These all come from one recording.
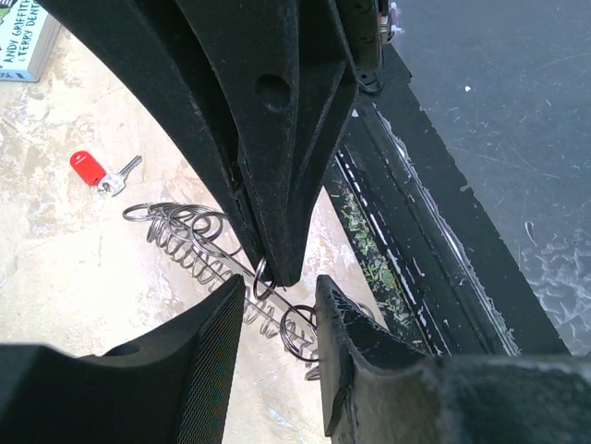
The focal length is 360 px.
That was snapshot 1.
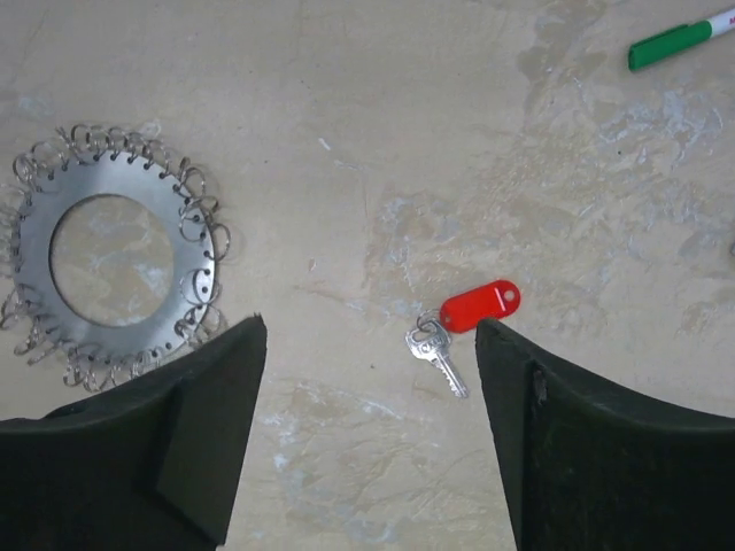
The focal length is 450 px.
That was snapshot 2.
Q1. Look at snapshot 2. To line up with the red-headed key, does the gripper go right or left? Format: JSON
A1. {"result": "right"}

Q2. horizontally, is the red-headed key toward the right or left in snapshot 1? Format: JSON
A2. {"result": "left"}

